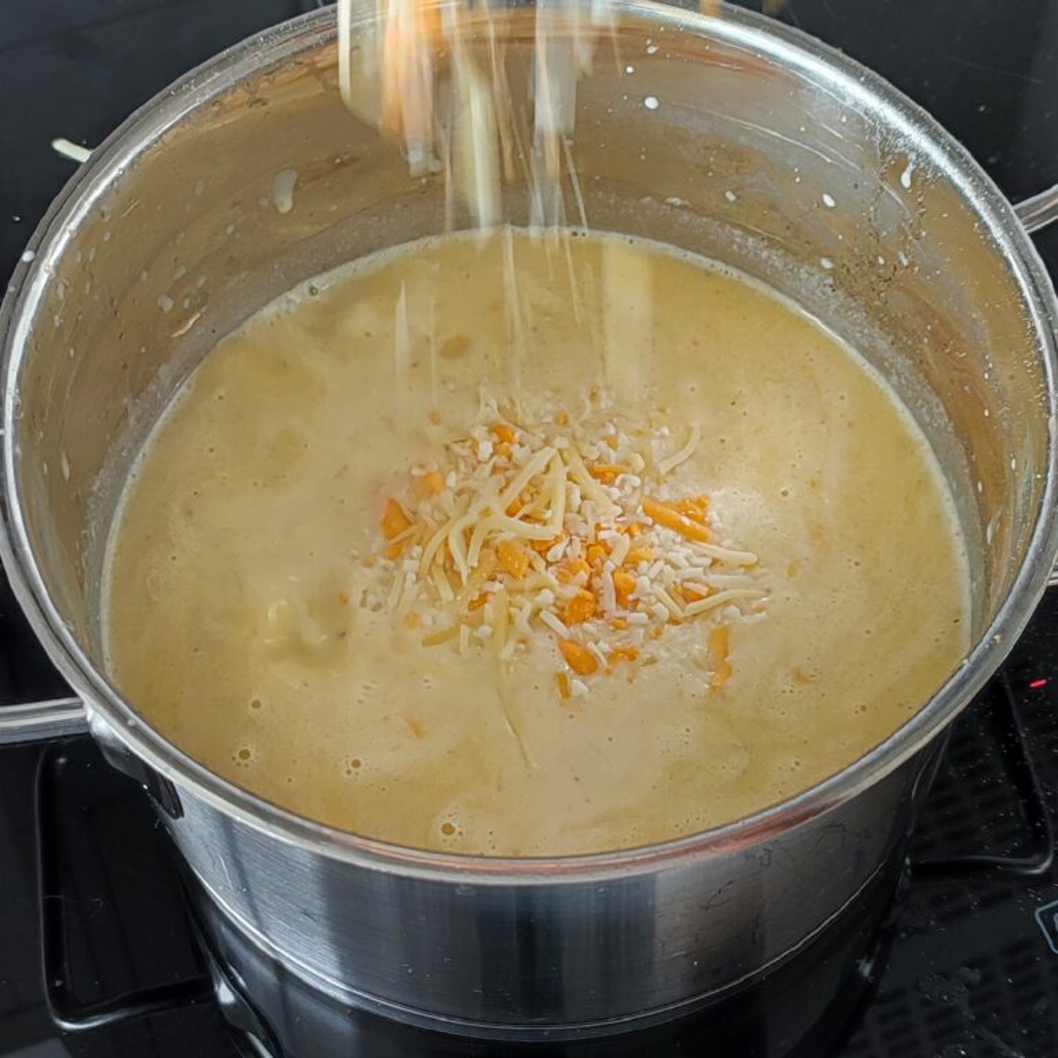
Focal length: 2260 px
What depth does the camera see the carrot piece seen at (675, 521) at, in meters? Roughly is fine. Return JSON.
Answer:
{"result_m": 0.55}
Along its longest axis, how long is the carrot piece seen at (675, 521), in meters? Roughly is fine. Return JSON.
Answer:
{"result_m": 0.02}
